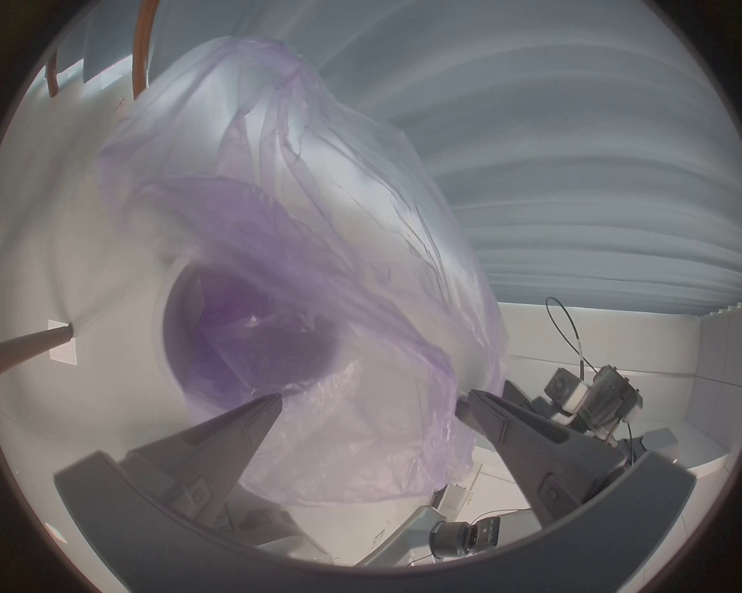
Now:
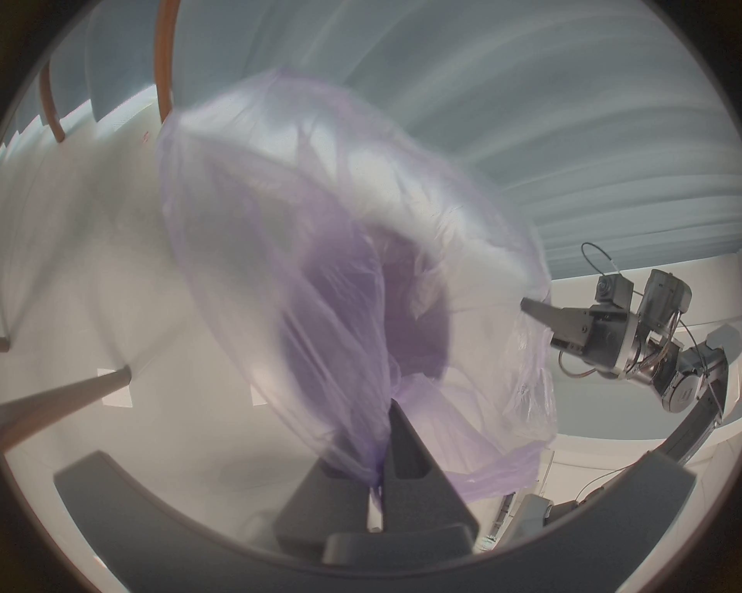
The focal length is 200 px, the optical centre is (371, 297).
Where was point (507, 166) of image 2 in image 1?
[466, 187]
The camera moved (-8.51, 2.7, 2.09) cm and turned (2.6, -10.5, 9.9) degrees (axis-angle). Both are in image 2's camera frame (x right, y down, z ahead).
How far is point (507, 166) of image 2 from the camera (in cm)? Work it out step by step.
In image 1: (466, 187)
Lens distortion: too large to triangulate
Depth ≈ 42.8 cm
